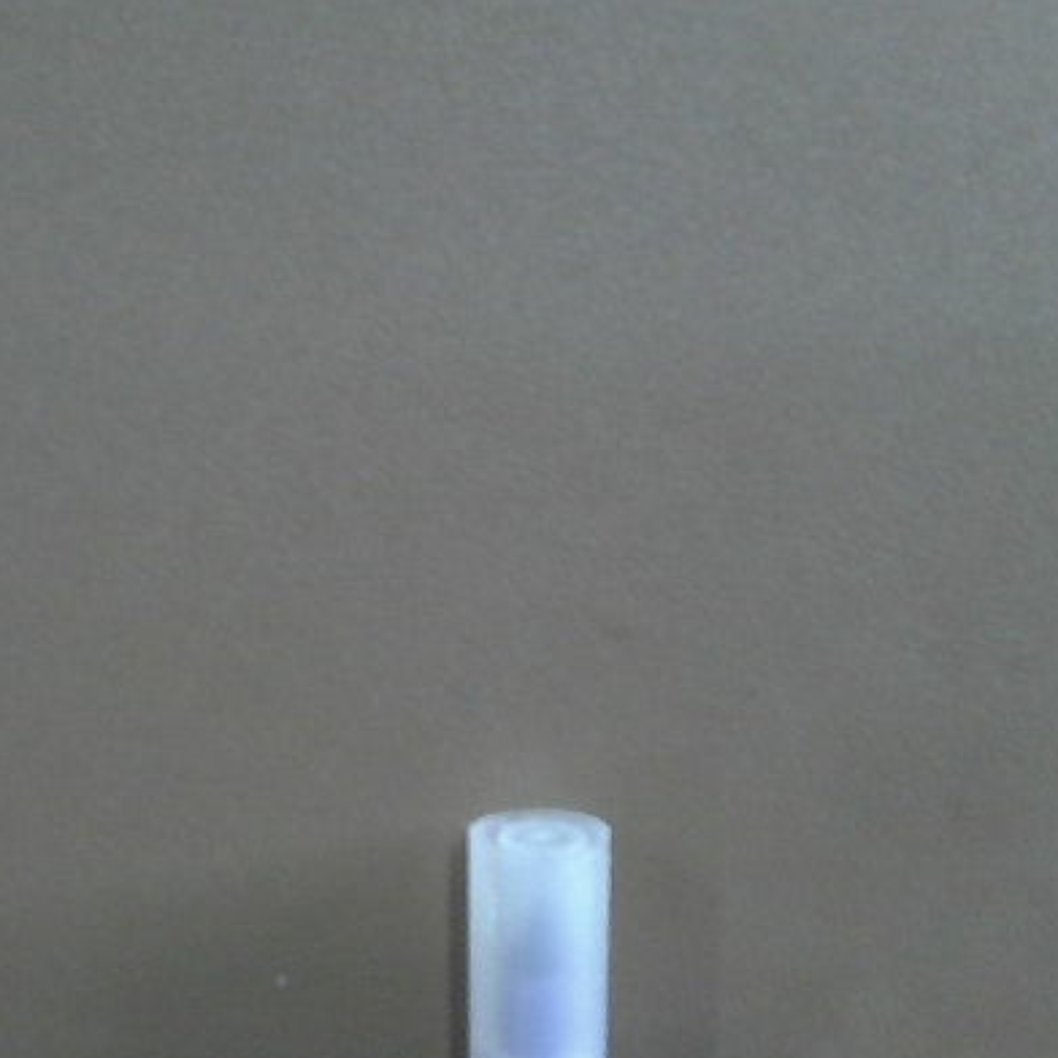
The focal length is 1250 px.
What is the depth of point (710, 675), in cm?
14.1
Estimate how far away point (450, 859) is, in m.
0.144
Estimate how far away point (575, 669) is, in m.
0.141
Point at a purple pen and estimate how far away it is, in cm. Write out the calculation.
Location: (539, 864)
Endpoints: (469, 1040), (604, 1040)
Size in the image = 604 − 469 = 135 px
Actual size ≈ 1.5 cm
Depth = focal length × actual size ÷ size in the image = 1250 × 1.5 ÷ 135 = 13.9 cm
